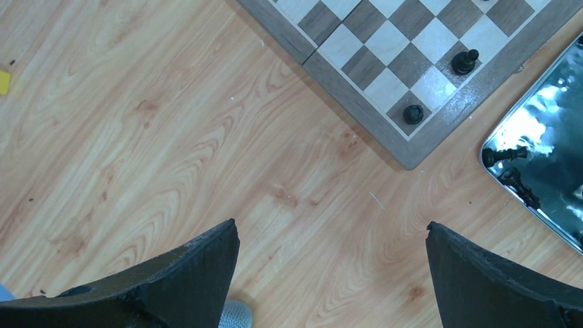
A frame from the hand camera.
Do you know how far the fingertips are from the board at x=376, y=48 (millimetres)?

220 mm

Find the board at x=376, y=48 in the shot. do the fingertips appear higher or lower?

lower

